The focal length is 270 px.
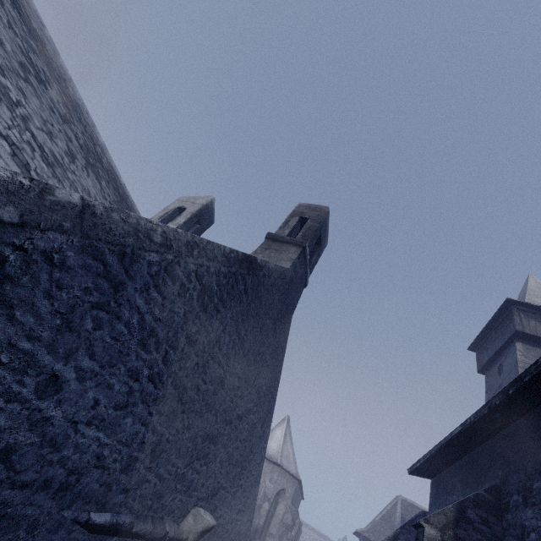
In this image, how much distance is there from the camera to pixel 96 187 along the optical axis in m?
6.48

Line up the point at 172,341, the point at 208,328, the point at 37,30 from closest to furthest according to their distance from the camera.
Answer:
the point at 172,341 → the point at 208,328 → the point at 37,30

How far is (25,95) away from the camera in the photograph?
453 centimetres

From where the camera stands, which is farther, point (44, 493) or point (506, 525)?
point (506, 525)

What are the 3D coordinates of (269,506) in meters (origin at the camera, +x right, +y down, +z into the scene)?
(-0.09, 17.70, 20.27)

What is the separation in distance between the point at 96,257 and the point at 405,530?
11.5 meters

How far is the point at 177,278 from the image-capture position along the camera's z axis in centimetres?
319

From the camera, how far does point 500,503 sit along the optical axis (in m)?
5.00

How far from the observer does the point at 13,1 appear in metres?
5.50

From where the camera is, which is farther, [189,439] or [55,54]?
[55,54]

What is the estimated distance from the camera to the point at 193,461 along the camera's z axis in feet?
16.5

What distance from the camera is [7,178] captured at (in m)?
1.64

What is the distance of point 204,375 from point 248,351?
1.63m

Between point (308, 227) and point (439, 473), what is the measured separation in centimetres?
871

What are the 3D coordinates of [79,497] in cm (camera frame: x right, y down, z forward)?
(-197, 234, 279)

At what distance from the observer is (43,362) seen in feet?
6.77

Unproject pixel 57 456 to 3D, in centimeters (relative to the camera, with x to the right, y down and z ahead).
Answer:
(-190, 166, 241)

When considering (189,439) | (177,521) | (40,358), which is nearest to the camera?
(40,358)

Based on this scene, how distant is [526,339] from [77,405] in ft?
51.2

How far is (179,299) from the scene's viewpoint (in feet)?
10.9

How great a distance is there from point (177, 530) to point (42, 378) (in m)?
4.82

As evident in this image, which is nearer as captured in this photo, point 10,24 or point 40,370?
point 40,370

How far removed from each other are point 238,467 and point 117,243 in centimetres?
711
